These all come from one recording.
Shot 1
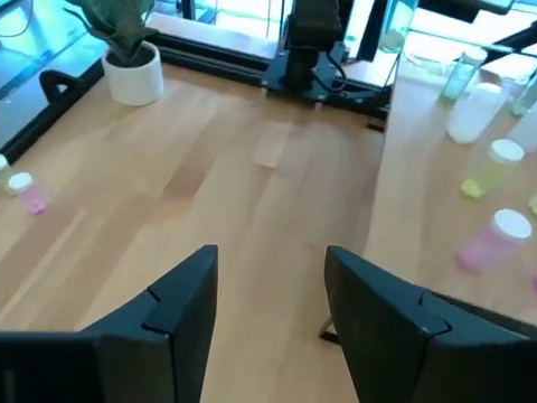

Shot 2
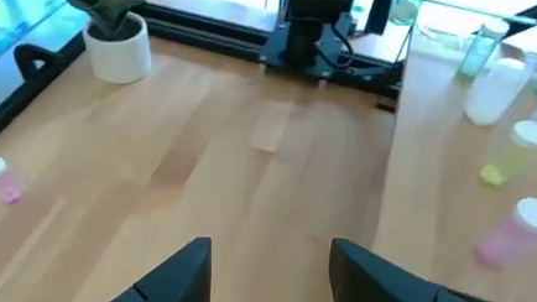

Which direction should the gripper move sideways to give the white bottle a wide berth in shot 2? Left.
